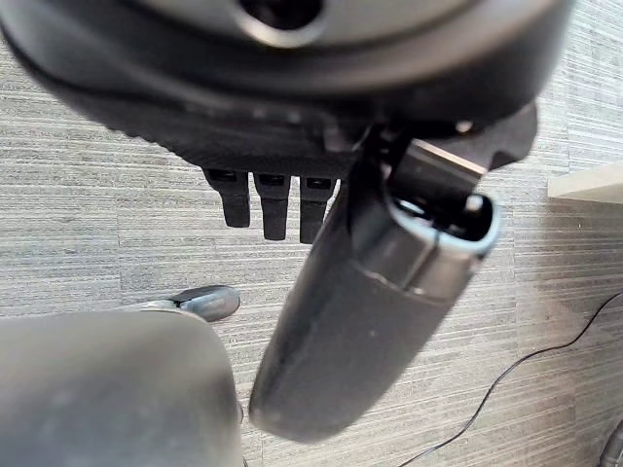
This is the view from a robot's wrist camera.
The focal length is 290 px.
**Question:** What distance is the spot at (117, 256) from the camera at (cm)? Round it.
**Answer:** 55

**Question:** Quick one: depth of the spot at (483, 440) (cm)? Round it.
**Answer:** 80

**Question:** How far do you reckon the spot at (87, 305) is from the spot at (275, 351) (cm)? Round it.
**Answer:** 62

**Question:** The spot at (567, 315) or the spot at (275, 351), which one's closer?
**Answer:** spot at (275, 351)

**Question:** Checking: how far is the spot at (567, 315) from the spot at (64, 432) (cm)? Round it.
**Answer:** 116

